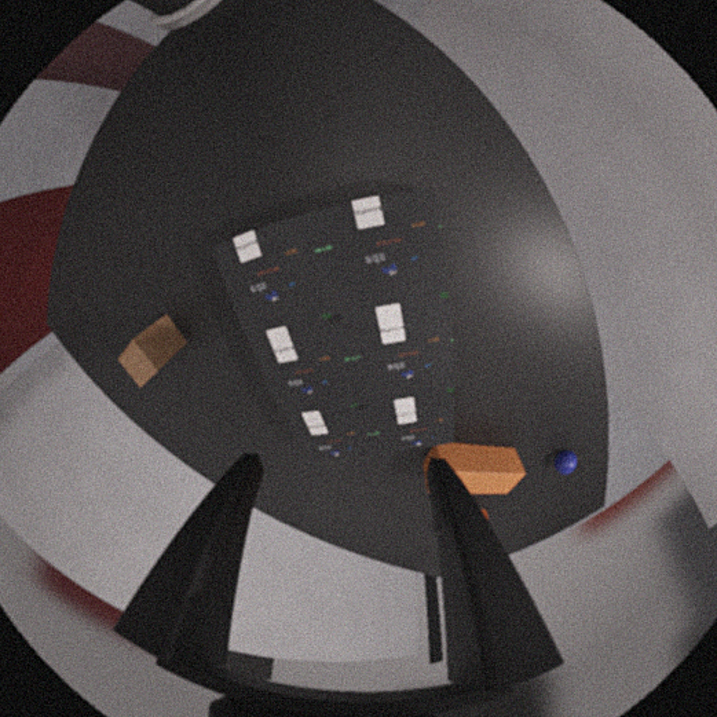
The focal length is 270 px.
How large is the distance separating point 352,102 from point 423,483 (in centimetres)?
46.1

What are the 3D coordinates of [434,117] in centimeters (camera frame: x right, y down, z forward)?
(5.7, -18.8, 14.6)

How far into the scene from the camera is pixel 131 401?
0.319m

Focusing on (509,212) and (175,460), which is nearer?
(509,212)

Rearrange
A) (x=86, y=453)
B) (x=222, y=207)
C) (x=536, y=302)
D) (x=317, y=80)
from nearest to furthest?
(x=317, y=80) → (x=222, y=207) → (x=536, y=302) → (x=86, y=453)

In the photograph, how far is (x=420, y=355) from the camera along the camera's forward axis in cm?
21.6

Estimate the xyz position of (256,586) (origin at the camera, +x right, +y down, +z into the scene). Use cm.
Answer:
(-22.5, 49.4, 41.0)

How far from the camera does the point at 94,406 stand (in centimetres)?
35.8

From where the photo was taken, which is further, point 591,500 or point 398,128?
point 591,500

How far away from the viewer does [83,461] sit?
0.937ft

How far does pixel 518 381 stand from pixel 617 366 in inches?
31.46

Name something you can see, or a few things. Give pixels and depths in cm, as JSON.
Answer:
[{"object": "block", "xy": [152, 350], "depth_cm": 21.1}, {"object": "ball", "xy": [564, 461], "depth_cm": 30.9}]

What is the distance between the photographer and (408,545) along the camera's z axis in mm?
520

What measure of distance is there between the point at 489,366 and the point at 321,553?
0.671 m

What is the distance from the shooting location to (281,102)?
14.1 centimetres

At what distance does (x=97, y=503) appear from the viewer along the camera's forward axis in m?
0.269

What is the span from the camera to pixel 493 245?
0.198 m

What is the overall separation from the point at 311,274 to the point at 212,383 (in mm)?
194
